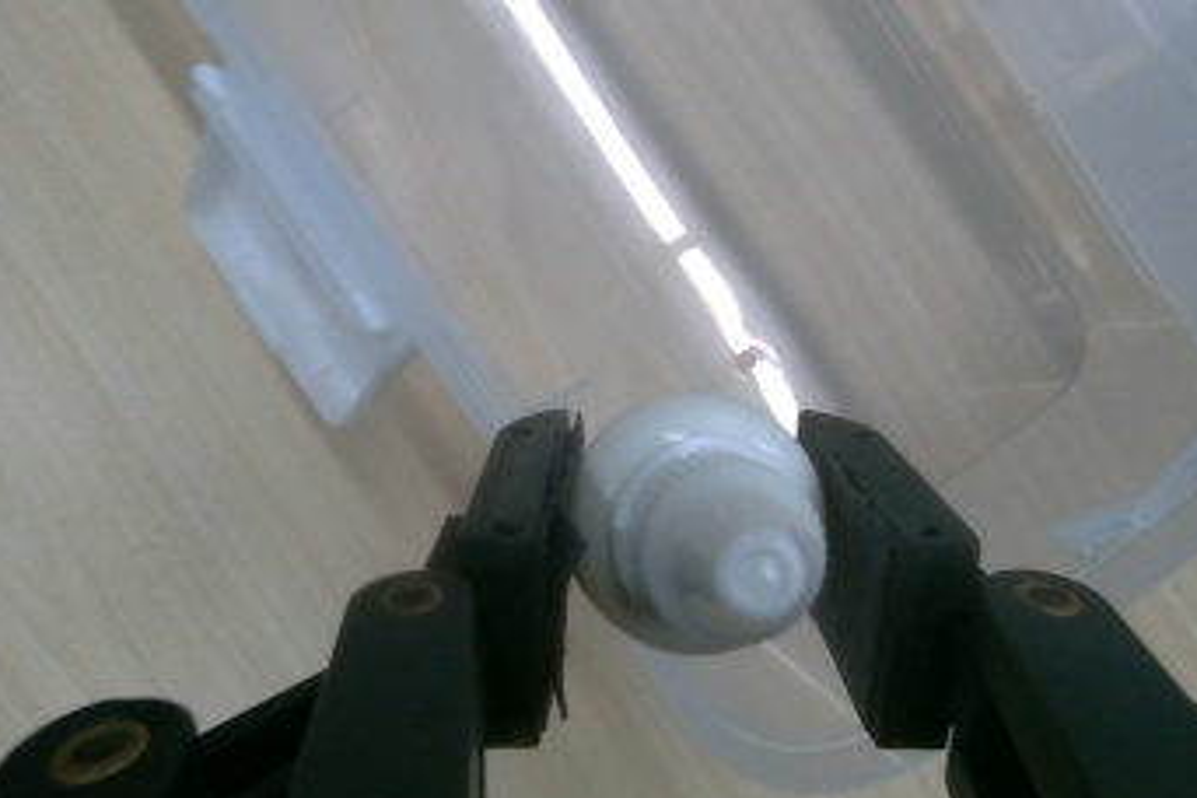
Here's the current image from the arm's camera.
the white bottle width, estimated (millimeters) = 27
